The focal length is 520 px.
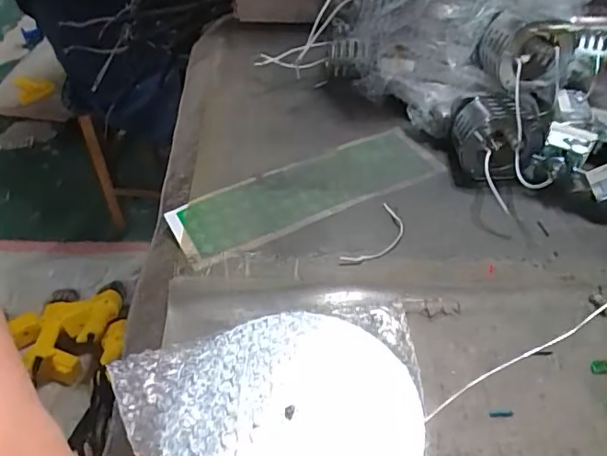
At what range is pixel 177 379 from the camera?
0.814 feet

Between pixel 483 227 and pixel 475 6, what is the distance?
16.4 centimetres

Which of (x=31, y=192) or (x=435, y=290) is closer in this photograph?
(x=435, y=290)

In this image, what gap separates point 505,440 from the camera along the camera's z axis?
0.827 ft

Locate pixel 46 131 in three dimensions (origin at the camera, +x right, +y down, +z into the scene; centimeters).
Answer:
(-81.9, -30.6, 164.4)

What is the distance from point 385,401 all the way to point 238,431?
6.9 cm

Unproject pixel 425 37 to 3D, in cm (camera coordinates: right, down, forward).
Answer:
(9.9, -15.5, 42.0)

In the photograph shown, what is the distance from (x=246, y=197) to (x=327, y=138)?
0.09 m

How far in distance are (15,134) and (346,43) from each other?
5.107 feet

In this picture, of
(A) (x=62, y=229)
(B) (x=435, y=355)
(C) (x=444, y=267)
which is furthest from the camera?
(A) (x=62, y=229)

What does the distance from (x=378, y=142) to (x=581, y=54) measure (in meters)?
0.18

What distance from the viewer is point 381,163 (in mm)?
389

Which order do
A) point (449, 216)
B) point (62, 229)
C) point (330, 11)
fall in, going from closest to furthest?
point (449, 216)
point (330, 11)
point (62, 229)

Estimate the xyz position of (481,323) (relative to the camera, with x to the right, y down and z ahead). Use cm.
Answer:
(10.4, 5.5, 30.1)

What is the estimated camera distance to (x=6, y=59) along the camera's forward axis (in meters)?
1.99

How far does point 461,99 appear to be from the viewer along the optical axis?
1.261 ft

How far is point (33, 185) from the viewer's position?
159.4 centimetres

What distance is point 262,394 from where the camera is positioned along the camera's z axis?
0.811ft

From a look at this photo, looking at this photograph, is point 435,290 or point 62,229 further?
point 62,229

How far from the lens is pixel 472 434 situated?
0.832 ft

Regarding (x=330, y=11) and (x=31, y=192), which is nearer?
(x=330, y=11)

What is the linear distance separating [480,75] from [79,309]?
0.93m

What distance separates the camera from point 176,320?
0.29 meters
